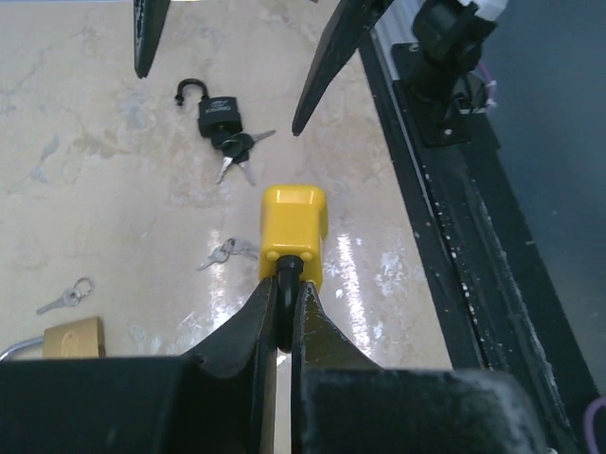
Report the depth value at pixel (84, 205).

Roughly 43.8 cm.

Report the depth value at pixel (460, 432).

Roughly 3.0 cm.

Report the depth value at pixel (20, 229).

Roughly 41.9 cm.

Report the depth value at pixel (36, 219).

Roughly 42.5 cm.

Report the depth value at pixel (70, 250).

Roughly 41.4 cm.

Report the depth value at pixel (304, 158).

Roughly 49.5 cm.

